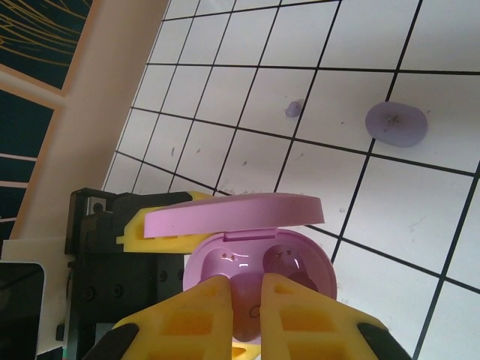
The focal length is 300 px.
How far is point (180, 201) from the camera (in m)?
0.131
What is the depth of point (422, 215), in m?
0.291
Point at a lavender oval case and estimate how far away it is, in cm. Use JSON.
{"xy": [397, 124], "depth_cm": 29.6}
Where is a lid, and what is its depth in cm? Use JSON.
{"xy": [250, 211], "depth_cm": 7.7}
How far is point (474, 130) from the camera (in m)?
0.281
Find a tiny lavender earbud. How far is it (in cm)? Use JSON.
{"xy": [294, 109], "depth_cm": 39.1}
